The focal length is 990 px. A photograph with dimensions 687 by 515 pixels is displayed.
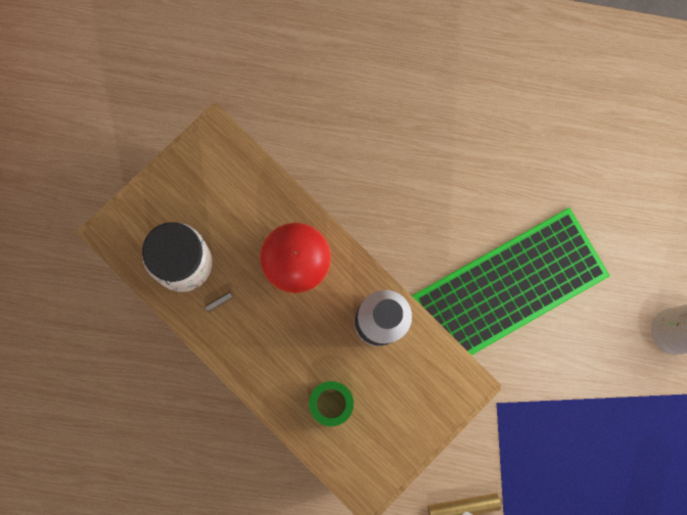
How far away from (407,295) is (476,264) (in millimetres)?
491

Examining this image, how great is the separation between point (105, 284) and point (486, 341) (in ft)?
2.01

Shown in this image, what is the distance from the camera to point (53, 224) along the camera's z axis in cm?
159.0

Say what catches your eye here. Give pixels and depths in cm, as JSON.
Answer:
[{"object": "keyboard", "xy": [514, 282], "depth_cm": 159.5}, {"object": "jar", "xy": [177, 256], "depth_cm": 102.2}]

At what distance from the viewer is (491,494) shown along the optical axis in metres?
1.55

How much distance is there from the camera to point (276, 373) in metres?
1.11

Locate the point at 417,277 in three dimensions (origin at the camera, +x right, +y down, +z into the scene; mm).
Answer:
(120, 32, 1606)

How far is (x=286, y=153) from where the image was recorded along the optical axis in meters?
1.62

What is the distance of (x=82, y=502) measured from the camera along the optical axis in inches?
60.50

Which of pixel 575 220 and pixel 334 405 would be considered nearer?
pixel 334 405

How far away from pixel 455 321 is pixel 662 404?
0.36 m

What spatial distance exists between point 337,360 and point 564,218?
25.26 inches

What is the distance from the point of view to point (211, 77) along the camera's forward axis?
1.63 metres

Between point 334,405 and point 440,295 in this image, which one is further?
point 440,295

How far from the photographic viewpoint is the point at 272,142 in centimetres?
162.4

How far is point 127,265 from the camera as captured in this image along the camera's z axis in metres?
1.12

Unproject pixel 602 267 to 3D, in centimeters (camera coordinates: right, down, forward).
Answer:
(42.0, 1.6, 160.8)
